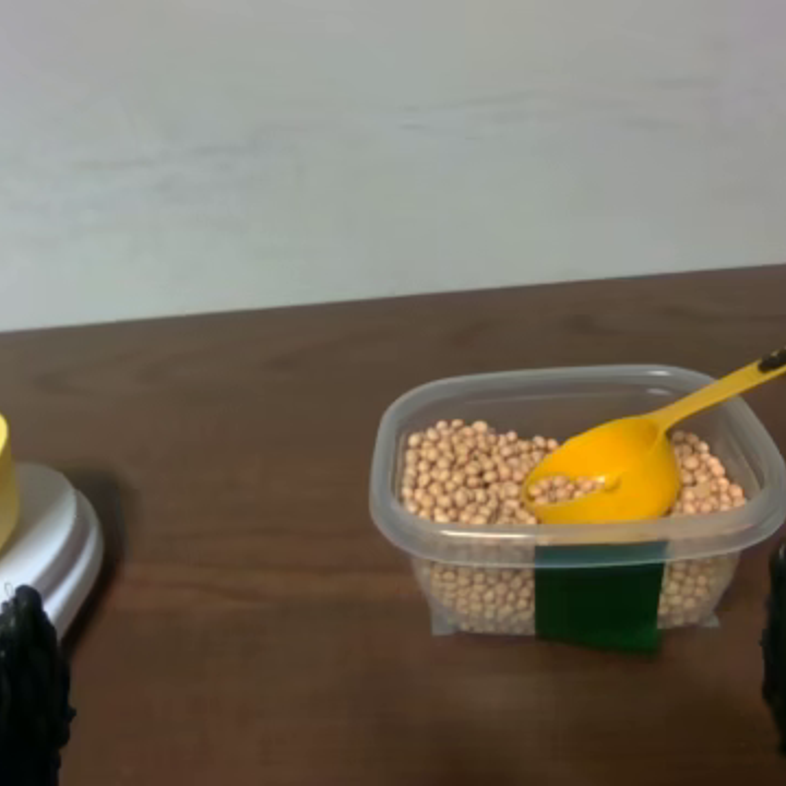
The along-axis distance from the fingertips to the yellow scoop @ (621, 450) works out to 19.6 cm.
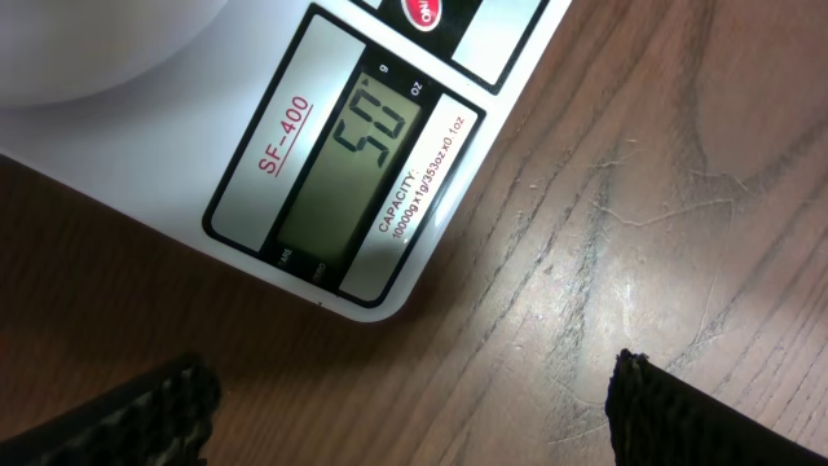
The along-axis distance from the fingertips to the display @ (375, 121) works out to 5.2 cm.
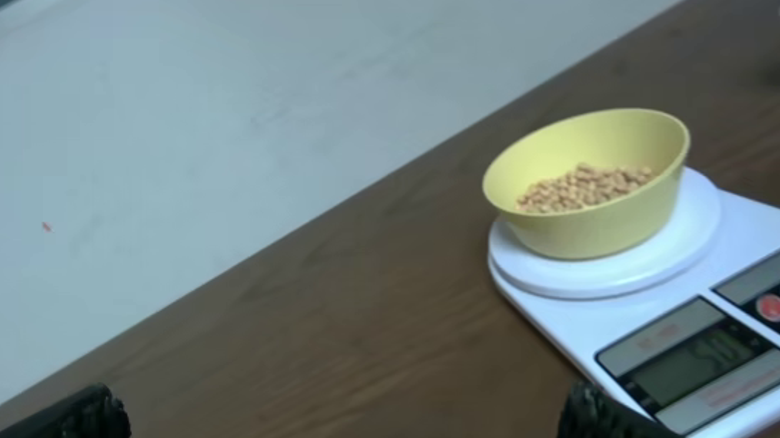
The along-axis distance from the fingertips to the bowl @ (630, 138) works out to 24.0 cm.
